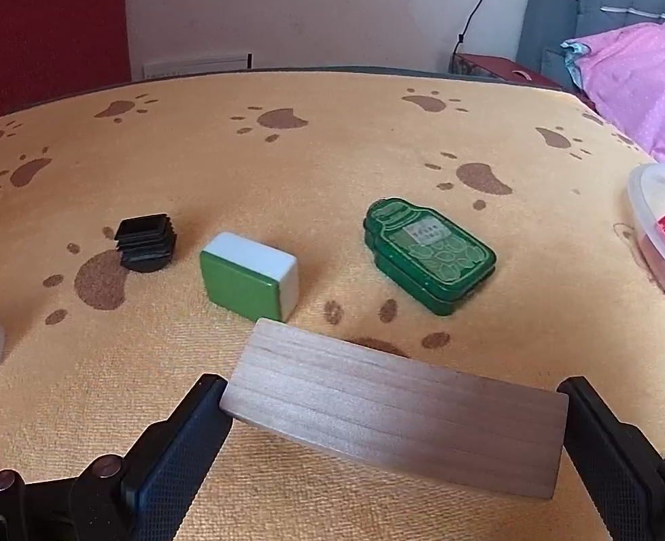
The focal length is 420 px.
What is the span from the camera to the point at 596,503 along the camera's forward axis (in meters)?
0.07

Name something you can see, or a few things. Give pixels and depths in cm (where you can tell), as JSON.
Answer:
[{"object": "black ribbed cap", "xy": [147, 243], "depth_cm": 18.8}, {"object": "clear round plastic bowl", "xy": [650, 187]}, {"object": "green-and-white tile", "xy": [249, 277], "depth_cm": 16.4}, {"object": "flat brown wooden block", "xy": [395, 415], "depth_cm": 10.0}, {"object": "green tin", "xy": [429, 255], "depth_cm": 18.9}]

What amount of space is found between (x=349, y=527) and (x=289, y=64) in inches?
61.47

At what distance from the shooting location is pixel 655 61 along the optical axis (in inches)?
38.87

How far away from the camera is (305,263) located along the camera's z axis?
20.9cm

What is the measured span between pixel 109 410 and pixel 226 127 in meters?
0.24

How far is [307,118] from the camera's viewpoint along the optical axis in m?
0.33

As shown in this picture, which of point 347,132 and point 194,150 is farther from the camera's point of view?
point 347,132

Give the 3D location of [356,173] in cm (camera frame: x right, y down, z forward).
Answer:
(1.5, -6.4, 27.1)

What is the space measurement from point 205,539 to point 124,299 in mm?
118

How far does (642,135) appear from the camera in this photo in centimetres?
99.4

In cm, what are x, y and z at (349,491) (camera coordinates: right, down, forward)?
(0.4, 7.6, 13.0)

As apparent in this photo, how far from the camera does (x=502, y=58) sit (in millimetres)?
1458

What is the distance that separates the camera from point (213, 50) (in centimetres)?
133.1

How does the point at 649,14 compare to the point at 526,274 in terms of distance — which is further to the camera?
the point at 649,14

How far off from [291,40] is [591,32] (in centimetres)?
117.9

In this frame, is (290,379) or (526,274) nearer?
(290,379)

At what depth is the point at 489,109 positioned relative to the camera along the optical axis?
15.13 inches
